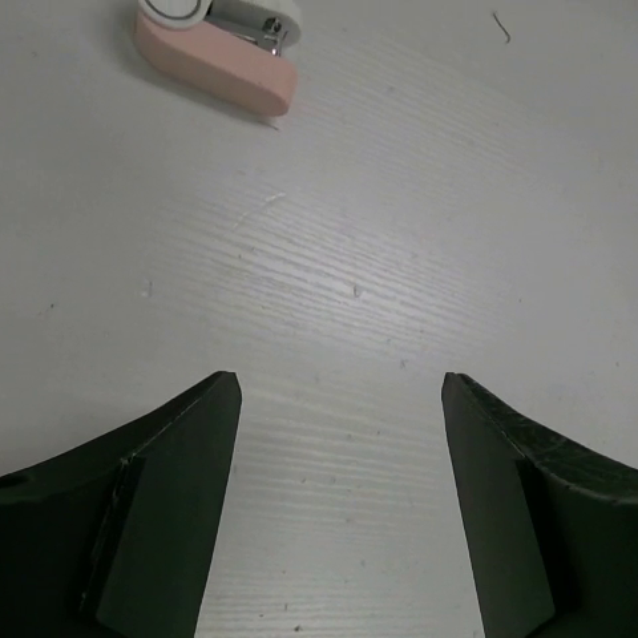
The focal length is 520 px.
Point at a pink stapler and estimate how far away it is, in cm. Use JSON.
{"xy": [221, 47], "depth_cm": 19.6}
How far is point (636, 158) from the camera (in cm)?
32.5
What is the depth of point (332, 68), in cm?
24.1
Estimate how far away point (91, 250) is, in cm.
19.4
